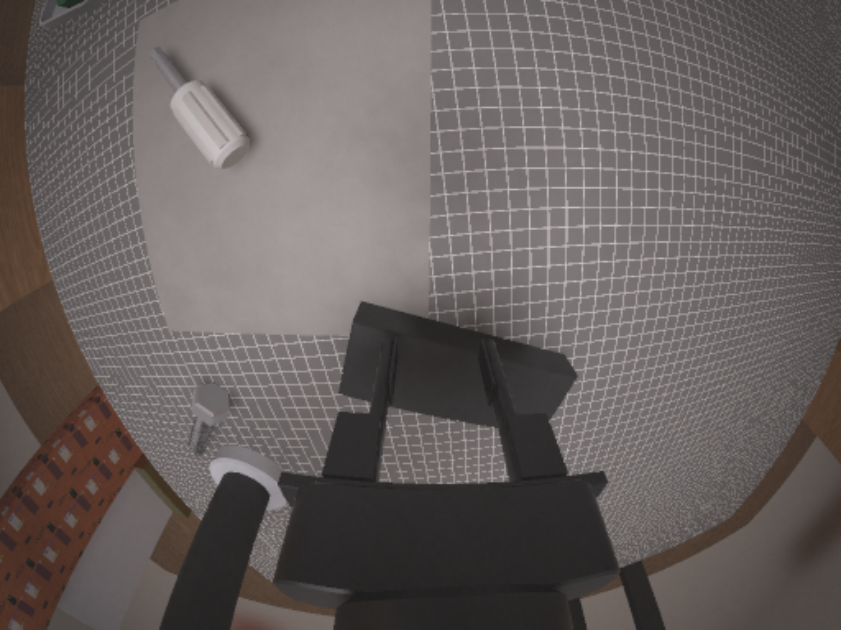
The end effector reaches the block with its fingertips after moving 7 mm to the right, 21 mm down and 10 mm forward.
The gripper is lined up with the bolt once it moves 174 mm to the left and 72 mm down.
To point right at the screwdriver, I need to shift 127 mm to the left and 130 mm up.
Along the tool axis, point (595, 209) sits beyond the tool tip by 44 mm.
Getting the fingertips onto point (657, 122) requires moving 142 mm to the right, 136 mm up and 47 mm forward.
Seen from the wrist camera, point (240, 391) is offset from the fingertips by 159 mm to the left.
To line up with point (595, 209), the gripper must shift right.
